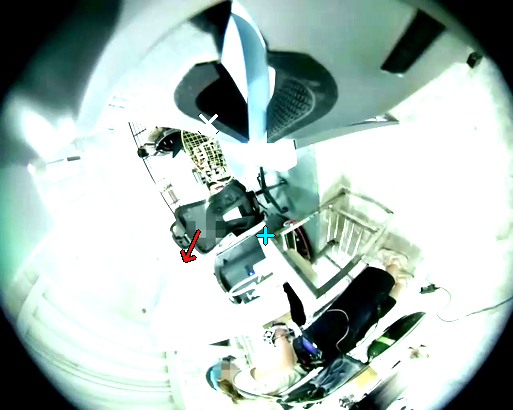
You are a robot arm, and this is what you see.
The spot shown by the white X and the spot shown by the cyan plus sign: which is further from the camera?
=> spot shown by the cyan plus sign
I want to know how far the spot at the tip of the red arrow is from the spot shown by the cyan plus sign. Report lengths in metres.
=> 3.87
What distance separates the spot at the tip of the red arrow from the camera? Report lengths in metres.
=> 3.34
